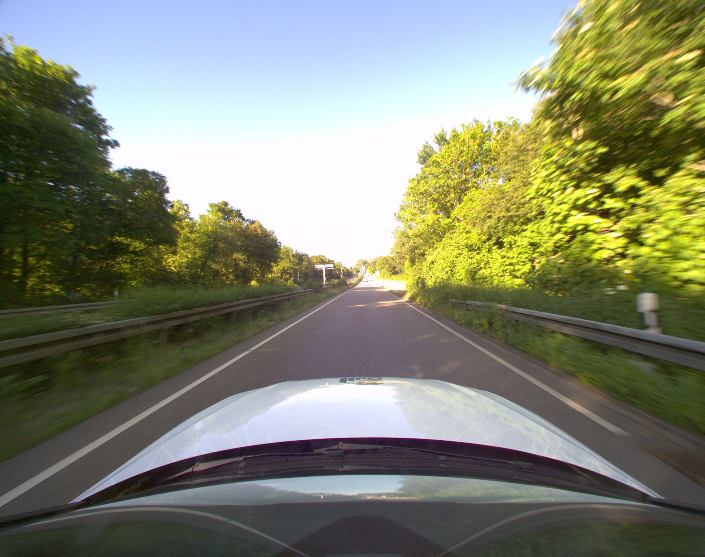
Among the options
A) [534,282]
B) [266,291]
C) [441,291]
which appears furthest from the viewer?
[441,291]

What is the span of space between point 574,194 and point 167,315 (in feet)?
31.2

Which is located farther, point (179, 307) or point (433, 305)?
point (433, 305)

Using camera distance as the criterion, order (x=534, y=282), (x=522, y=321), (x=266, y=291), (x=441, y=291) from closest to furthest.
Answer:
1. (x=522, y=321)
2. (x=534, y=282)
3. (x=266, y=291)
4. (x=441, y=291)

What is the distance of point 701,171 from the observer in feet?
14.5

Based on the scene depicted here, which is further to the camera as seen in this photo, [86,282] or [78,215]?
[86,282]

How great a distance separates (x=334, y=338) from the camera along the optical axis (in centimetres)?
686

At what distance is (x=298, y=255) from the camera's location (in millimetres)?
54546

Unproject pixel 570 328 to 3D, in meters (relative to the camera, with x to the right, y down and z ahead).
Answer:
(3.71, 0.89, 4.60)

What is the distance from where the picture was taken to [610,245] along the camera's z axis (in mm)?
6294

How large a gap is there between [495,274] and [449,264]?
444 centimetres

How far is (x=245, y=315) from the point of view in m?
8.90

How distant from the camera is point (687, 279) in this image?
182 inches

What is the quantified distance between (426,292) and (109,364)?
12.9 metres

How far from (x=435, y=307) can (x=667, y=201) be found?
26.1 ft

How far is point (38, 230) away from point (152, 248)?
39.1 ft

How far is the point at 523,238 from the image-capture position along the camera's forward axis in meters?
9.96

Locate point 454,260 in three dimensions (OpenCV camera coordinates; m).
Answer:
(5.39, -0.91, 14.64)

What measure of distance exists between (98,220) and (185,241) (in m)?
14.5

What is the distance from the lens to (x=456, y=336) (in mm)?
7066

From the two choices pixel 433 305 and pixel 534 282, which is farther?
pixel 433 305

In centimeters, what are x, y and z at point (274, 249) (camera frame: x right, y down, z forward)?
(-1225, -398, 3887)

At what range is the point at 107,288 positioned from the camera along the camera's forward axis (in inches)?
642
